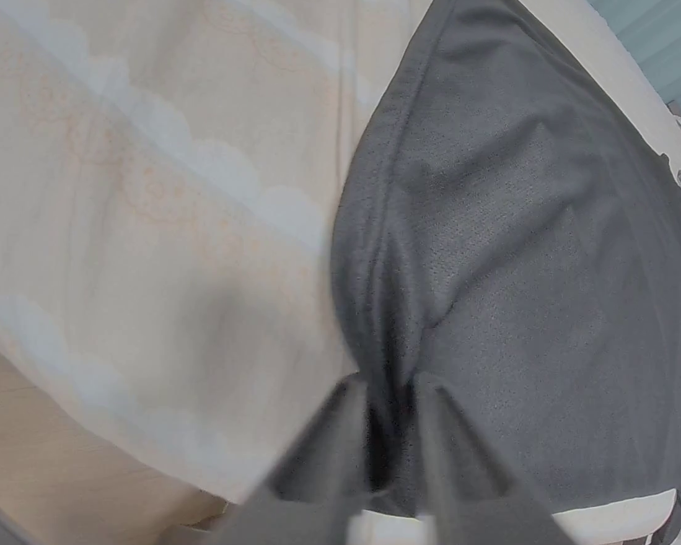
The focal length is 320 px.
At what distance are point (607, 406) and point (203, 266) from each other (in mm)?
211

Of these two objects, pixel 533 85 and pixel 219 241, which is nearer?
pixel 219 241

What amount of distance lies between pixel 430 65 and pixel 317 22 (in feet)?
0.211

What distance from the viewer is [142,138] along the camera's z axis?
91 mm

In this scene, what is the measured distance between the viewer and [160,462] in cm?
9.0

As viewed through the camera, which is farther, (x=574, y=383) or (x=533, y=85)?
(x=533, y=85)

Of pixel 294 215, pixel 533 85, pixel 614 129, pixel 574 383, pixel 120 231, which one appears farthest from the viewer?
pixel 614 129

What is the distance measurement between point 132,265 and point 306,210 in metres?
0.057

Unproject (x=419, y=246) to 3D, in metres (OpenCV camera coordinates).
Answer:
(0.029, -0.009, 0.117)

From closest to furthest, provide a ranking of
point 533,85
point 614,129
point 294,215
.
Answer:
point 294,215, point 533,85, point 614,129

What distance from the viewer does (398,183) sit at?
4.83 inches

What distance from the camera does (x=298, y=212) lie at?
109 millimetres

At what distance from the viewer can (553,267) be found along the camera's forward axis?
143mm

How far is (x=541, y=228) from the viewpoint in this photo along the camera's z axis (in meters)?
0.145

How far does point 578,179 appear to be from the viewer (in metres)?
0.178

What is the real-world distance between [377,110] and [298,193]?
0.181 ft

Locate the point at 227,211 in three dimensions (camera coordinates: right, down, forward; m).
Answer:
(-0.036, -0.018, 0.099)

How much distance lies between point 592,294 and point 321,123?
176mm

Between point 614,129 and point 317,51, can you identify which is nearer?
point 317,51

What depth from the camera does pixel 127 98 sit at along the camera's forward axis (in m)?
0.089

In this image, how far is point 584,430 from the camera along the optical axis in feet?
0.428

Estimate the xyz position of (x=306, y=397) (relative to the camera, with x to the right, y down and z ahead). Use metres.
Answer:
(-0.011, 0.039, 0.100)

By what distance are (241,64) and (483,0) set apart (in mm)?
243
